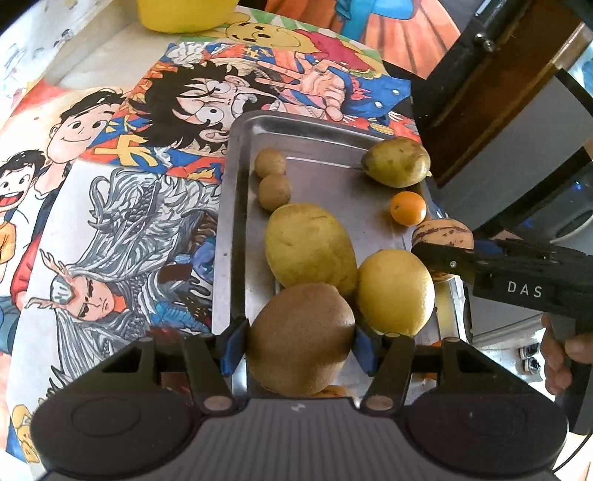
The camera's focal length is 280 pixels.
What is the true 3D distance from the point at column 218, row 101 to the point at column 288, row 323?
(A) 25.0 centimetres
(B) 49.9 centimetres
A
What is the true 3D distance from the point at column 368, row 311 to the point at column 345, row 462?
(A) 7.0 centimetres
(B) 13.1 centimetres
B
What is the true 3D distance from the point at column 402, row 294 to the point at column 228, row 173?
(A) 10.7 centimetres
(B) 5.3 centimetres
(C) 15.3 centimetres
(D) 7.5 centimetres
C
